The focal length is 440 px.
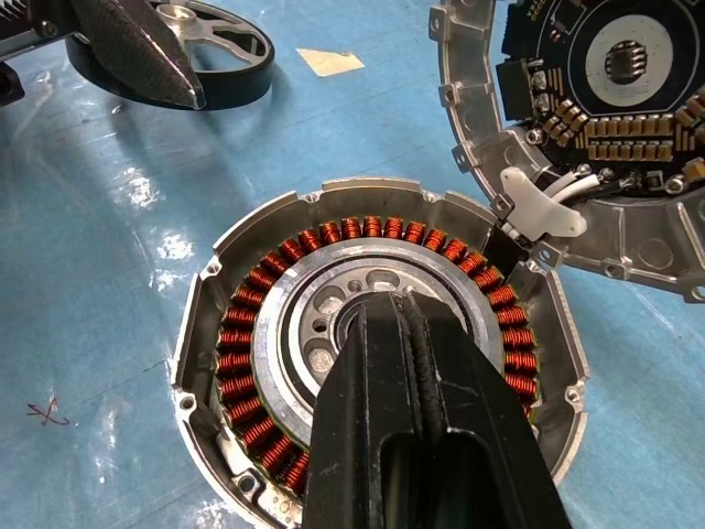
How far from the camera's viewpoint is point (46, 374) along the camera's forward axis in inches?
5.29

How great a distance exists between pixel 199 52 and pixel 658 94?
21.0 cm

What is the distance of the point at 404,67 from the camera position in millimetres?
241

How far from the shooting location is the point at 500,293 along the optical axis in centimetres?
11.4

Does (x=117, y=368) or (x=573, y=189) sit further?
(x=117, y=368)

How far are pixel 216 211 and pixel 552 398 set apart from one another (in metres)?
0.135

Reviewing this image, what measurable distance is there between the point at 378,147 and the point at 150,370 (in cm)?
13.3

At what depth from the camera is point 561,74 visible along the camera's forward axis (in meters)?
0.093

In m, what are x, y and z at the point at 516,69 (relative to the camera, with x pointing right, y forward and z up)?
(0.039, 0.100, 0.045)

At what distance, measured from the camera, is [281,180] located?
0.186 meters

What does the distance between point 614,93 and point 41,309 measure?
0.176 metres

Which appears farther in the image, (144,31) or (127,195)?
(127,195)

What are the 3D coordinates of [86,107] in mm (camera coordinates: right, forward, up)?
(-126, 207, 77)

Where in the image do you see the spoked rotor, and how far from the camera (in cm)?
(215, 50), 22.0 cm

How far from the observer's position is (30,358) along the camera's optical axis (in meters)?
0.137

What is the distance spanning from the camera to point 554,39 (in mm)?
91

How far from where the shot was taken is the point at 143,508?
0.375ft

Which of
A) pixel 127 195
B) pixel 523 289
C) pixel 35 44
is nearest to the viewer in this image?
pixel 523 289
